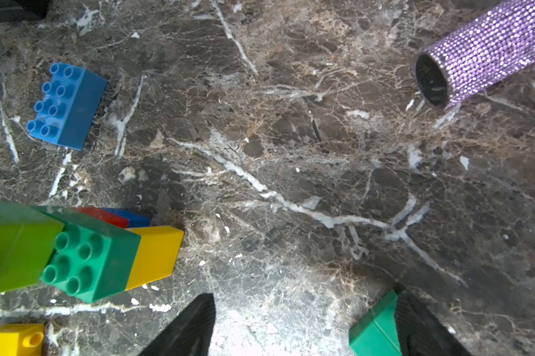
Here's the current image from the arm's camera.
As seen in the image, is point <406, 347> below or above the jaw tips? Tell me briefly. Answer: In the image, point <406, 347> is below the jaw tips.
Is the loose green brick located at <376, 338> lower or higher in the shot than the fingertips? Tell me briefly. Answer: In the shot, the loose green brick located at <376, 338> appears lower than the fingertips.
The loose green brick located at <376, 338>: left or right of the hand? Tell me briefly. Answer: right
